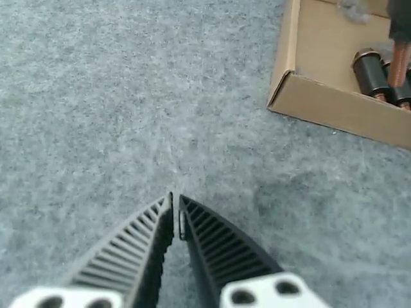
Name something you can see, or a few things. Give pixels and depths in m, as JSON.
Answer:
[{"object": "box", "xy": [334, 105], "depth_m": 0.203}]

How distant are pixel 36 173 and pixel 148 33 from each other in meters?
0.141

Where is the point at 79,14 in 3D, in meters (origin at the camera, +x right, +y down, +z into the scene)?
(-0.101, -0.116, 0.245)

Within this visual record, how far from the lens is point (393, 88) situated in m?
0.222

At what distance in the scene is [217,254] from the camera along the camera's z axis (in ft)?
0.307

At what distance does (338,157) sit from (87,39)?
0.212 meters

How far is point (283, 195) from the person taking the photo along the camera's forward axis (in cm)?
19.0

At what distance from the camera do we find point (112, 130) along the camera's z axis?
199mm

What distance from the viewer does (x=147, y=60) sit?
0.755ft

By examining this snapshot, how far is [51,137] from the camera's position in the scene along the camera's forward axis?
0.630ft

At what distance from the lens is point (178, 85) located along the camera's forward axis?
22.2 cm

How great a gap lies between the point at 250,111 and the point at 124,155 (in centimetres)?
9.7

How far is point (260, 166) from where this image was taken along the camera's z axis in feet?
0.649

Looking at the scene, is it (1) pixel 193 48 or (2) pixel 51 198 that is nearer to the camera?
(2) pixel 51 198

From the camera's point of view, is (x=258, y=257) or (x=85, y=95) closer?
(x=258, y=257)

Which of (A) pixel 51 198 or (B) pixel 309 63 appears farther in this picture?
(B) pixel 309 63

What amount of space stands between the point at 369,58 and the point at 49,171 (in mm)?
261

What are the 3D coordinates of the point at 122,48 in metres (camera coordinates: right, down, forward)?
(-0.062, -0.082, 0.233)
